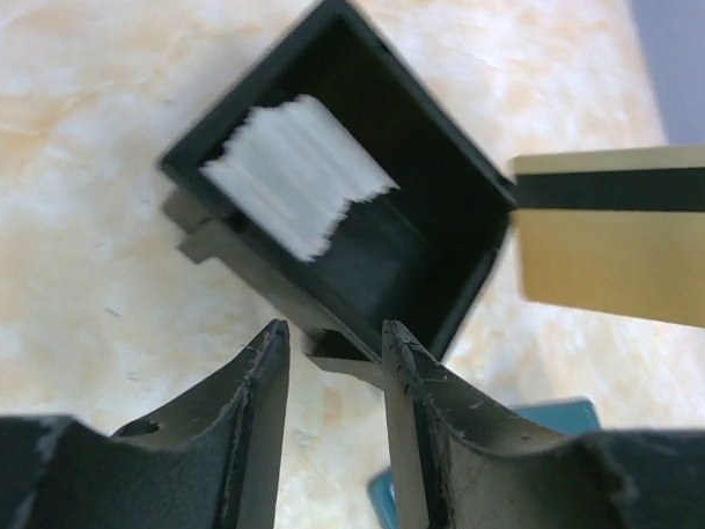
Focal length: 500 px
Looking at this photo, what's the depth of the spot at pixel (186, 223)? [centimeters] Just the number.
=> 24.1
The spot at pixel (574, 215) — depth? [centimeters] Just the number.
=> 15.9
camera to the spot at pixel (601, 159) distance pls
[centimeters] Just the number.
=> 14.9
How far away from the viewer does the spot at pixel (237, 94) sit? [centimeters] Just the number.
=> 19.2
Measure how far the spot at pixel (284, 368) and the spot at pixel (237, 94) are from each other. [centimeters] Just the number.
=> 11.6
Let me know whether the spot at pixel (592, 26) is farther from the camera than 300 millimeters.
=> Yes.
